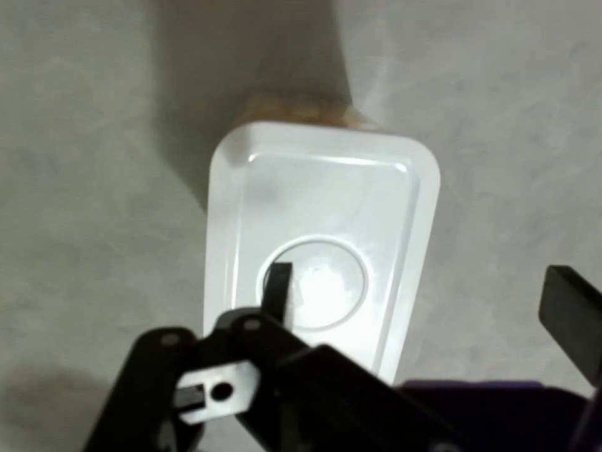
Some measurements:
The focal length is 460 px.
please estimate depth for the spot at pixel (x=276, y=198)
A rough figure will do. Looks like 20 cm.
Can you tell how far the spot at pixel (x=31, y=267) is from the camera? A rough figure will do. Close to 39 cm.
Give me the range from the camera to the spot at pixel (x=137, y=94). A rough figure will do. Approximately 34 cm.
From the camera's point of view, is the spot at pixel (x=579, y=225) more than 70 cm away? No.
